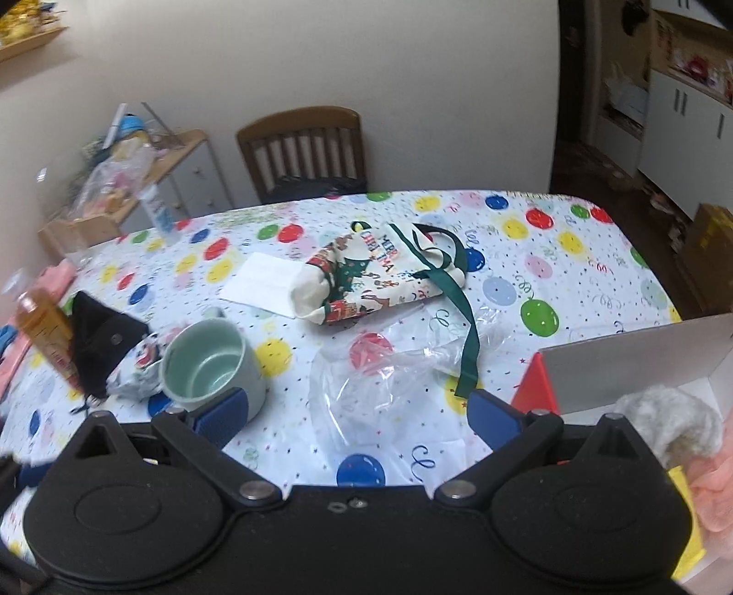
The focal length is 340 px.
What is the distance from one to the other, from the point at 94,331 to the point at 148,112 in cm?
107.6

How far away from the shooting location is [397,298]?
0.347 metres

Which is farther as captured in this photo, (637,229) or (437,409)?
(637,229)

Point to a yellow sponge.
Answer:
(694, 547)

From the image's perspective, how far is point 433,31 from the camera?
78.8 cm

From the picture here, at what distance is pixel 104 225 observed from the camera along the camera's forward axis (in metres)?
0.635

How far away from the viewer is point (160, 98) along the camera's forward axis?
3.018 ft

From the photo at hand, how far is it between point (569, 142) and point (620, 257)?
280.3cm

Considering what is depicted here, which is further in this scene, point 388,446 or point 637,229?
point 637,229

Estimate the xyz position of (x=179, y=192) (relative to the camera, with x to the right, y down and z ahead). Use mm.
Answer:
(-564, -374, 917)

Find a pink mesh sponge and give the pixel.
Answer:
(715,485)

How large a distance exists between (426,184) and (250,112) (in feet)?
2.313

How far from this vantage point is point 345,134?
103.5cm

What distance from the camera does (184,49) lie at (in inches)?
31.26

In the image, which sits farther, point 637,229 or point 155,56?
point 637,229

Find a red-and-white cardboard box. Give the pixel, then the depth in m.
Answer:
[632,366], 0.203 m

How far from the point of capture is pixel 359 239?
0.416 m

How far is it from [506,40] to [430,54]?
270 millimetres

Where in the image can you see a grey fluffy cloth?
(669,421)

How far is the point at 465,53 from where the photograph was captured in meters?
0.833

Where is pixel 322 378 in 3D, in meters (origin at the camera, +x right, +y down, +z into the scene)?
(-0.036, 0.064, 0.326)
